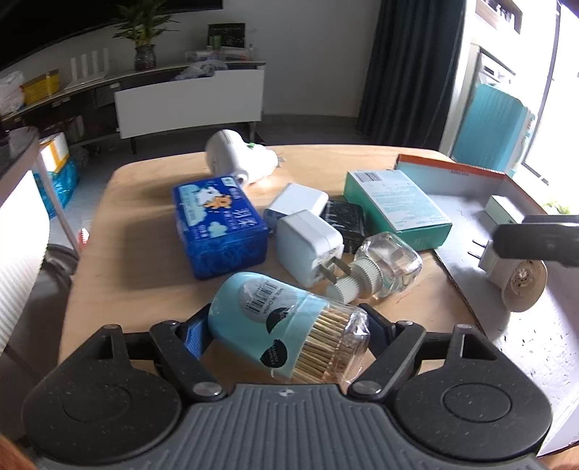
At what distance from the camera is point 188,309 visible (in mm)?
169

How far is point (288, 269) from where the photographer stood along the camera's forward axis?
0.189m

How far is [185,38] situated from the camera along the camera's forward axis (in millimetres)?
918

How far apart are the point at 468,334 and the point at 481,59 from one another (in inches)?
70.51

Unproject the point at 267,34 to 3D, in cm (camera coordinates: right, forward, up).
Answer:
(-12.2, 104.8, 108.9)

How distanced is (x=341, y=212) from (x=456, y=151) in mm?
1519

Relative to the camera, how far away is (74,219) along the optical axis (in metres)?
0.732

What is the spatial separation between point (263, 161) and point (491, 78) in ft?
5.912

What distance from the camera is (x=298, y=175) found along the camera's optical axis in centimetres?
31.1

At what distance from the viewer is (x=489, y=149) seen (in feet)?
3.424

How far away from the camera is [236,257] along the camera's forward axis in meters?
0.185

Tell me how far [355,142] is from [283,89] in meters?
0.501

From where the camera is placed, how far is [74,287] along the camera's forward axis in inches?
6.58

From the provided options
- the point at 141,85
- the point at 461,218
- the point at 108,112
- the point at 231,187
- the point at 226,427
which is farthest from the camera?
the point at 108,112

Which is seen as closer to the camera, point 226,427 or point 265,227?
point 226,427

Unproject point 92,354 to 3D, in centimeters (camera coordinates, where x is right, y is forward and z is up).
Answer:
(-6.6, 6.8, -3.5)

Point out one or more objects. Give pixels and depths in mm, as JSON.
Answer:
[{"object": "cluttered wooden table", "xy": [145, 252], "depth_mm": 202}]

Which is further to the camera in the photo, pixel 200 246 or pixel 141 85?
pixel 141 85
